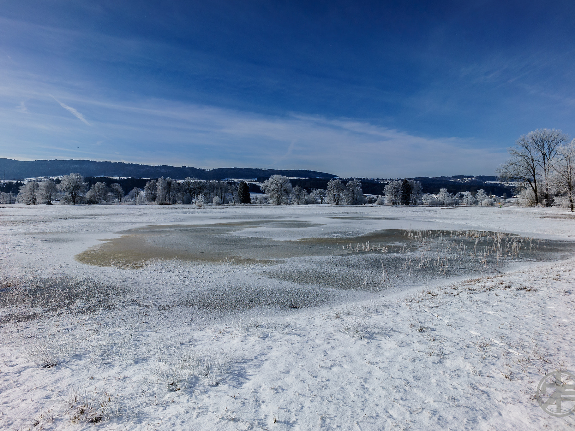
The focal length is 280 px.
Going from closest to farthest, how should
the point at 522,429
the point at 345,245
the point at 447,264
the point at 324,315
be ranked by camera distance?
1. the point at 522,429
2. the point at 324,315
3. the point at 447,264
4. the point at 345,245

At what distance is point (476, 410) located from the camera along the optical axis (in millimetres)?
3282

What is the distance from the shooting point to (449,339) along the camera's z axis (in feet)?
16.1

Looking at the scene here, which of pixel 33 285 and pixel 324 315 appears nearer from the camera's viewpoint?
pixel 324 315

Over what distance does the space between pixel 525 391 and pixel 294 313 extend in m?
4.12

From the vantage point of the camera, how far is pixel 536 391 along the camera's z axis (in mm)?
3541

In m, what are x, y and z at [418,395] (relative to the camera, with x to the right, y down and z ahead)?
(1.60, 2.21, 3.57)

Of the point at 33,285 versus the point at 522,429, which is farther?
the point at 33,285

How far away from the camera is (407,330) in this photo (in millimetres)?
5337

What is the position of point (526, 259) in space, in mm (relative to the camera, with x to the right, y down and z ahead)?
(9754, 1810, 12171)

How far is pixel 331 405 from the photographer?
3402mm

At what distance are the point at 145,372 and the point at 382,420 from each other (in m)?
3.16

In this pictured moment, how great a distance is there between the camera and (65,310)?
21.2ft

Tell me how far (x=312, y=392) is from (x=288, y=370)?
1.84 ft

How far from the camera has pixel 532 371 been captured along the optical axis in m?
3.91

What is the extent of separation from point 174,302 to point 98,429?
4.40m

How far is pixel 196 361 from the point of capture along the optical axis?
422 cm

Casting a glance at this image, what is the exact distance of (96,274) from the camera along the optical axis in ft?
30.9

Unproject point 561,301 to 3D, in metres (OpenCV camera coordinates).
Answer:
(5.86, 1.85, 6.41)

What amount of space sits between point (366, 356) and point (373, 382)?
2.19 feet

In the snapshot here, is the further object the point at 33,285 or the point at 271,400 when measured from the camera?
the point at 33,285

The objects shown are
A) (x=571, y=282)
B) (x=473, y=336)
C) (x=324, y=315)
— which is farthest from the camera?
(x=571, y=282)

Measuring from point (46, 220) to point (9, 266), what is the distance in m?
22.0
